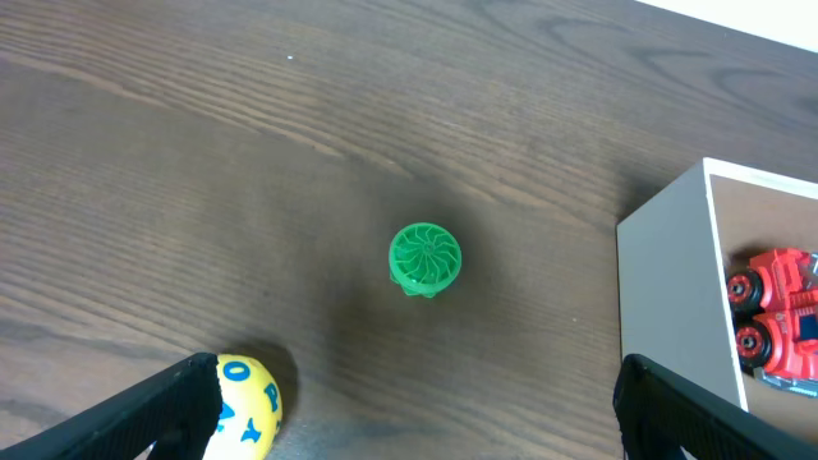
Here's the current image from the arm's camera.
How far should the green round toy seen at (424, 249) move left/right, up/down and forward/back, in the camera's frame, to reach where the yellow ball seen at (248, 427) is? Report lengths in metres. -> left 0.090 m; down 0.085 m; back 0.089 m
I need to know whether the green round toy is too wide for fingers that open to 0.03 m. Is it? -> yes
